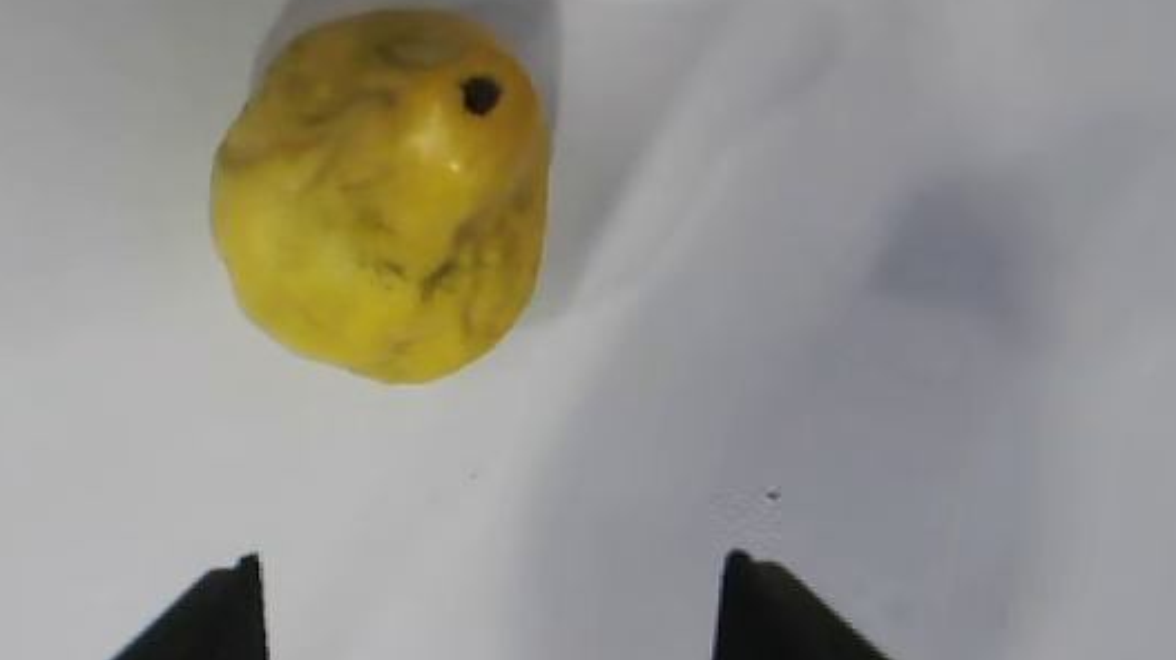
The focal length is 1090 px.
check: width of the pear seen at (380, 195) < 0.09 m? Yes
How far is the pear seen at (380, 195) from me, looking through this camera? 0.181 m
